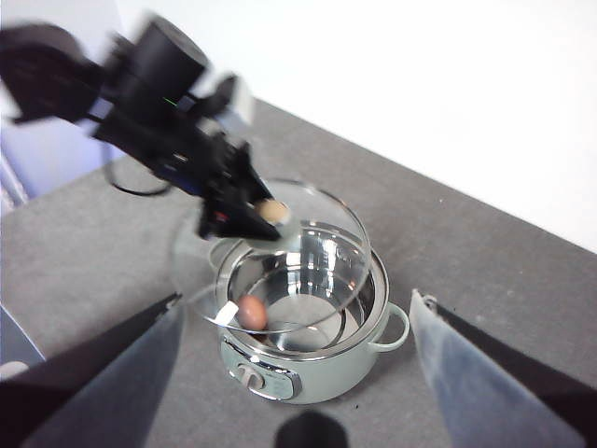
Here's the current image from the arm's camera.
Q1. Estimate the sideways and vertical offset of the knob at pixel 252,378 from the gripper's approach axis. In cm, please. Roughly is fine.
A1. 6 cm to the left, 29 cm down.

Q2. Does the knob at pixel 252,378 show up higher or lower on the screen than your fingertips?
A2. Lower.

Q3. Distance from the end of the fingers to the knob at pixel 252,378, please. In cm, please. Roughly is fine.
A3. 42 cm.

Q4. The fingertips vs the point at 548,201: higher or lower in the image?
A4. Lower.

